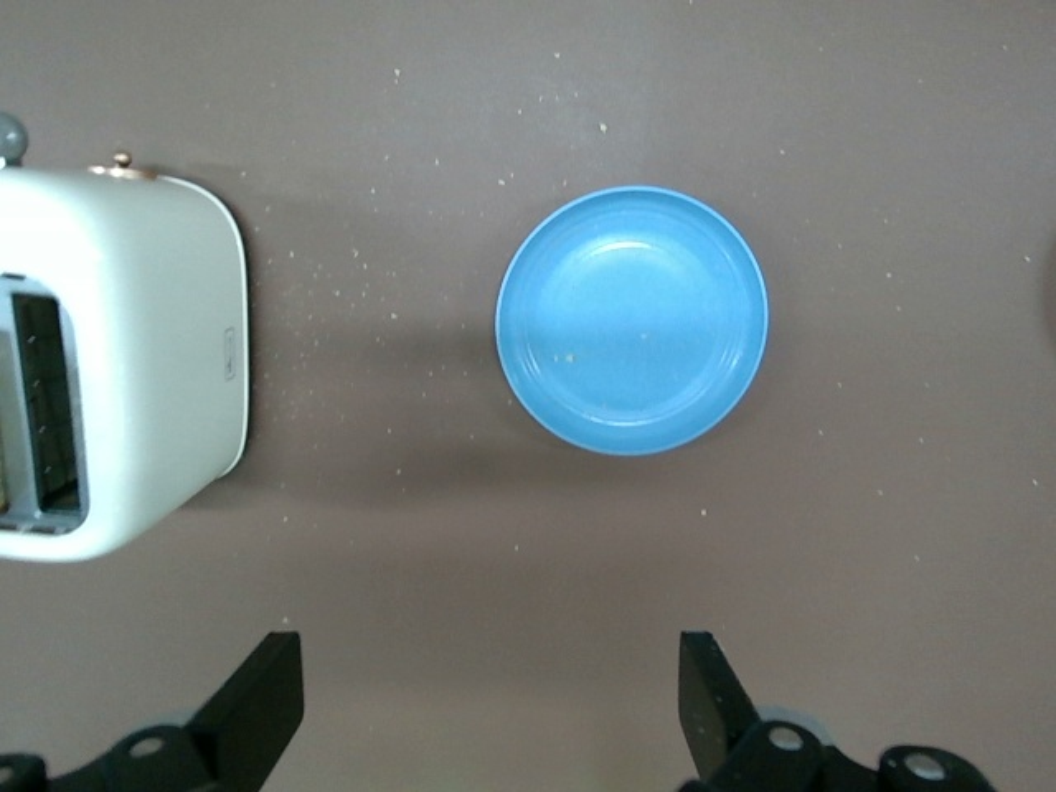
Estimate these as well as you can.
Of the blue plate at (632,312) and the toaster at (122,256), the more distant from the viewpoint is the blue plate.
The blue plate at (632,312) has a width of 19.7cm.
